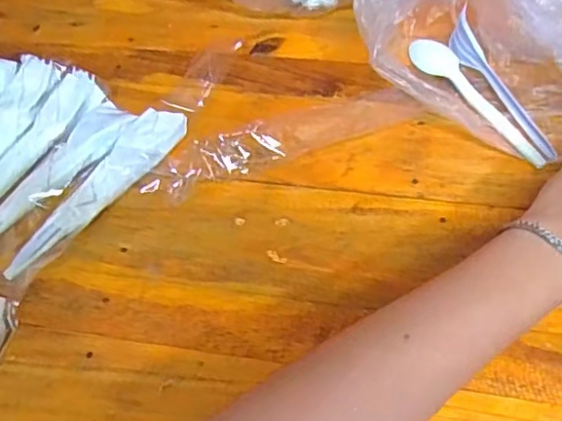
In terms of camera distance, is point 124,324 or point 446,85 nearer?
point 124,324

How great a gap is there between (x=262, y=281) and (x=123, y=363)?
98 mm

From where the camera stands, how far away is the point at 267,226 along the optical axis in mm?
393

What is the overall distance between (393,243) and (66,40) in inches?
13.18

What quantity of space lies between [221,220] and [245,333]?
0.084 meters

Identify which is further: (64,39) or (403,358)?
(64,39)

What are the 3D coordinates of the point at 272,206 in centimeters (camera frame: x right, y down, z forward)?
(-0.6, -0.3, 40.2)

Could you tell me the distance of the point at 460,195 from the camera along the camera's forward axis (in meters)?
0.394

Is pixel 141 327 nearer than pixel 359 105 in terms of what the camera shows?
Yes

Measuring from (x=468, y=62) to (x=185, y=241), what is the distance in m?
0.257

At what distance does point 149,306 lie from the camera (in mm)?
369

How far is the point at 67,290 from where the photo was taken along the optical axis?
1.239ft

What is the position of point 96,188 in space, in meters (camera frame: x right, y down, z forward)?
(-0.127, -0.015, 0.404)

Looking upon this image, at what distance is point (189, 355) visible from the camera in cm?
34.7

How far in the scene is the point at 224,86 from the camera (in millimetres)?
458

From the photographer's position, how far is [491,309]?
266 millimetres

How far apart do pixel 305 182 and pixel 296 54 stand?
13.1 cm

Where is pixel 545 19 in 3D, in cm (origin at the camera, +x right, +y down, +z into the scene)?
(17.4, -12.6, 38.6)

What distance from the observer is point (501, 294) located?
0.269 metres

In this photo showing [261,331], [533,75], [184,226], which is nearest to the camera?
[261,331]

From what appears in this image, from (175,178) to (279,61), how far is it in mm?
145

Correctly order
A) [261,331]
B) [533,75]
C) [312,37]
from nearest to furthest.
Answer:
[261,331], [533,75], [312,37]

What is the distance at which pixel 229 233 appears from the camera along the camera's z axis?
393 mm
